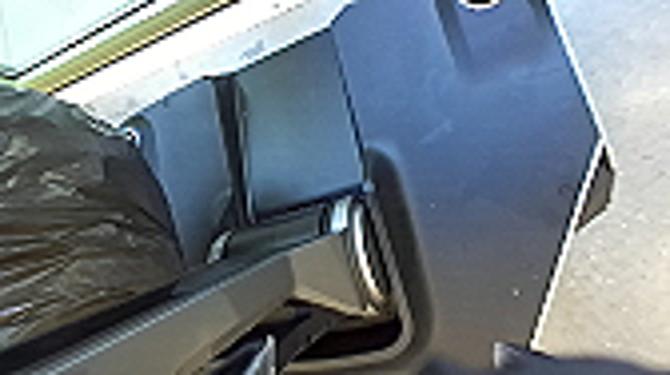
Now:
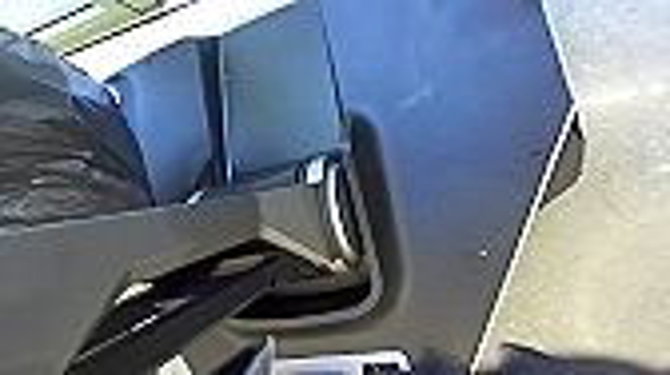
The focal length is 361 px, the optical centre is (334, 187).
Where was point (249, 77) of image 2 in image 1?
[266, 114]
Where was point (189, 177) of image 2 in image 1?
[213, 217]
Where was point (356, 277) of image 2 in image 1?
[386, 313]
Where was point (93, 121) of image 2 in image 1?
[123, 181]
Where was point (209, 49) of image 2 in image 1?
[225, 88]
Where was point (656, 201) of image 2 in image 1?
out of view
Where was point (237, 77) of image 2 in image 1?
[253, 113]
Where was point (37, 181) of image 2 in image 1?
[73, 253]
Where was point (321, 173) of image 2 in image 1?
[345, 219]
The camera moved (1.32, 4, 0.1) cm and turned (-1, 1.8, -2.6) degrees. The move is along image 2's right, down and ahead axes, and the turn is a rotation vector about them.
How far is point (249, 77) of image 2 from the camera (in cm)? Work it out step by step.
In image 1: (266, 114)
Lens distortion: small
With the camera's turn undone = (266, 114) rotated by (1, -1.8, 2.6) degrees = (257, 104)
Shift in y = 104 - 77 = 27 px
Pixels from centre = 104 - 187 = -83 px
Depth = (focal length * move down - pixels from centre * move ahead) / shift = (361 * 4 - (-83) * 0.1) / 27 = (1444 - (-8.3)) / 27 = 1452.3 / 27 = 53.8 cm
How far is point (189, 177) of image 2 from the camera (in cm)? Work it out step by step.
In image 1: (213, 217)
Lens distortion: small
With the camera's turn undone = (213, 217) rotated by (1, -1.8, 2.6) degrees = (199, 205)
Shift in y = 205 - 177 = 28 px
Pixels from centre = 205 - 187 = 18 px
Depth = (focal length * move down - pixels from centre * move ahead) / shift = (361 * 4 - 18 * 0.1) / 28 = (1444 - 1.8) / 28 = 1442.2 / 28 = 51.5 cm
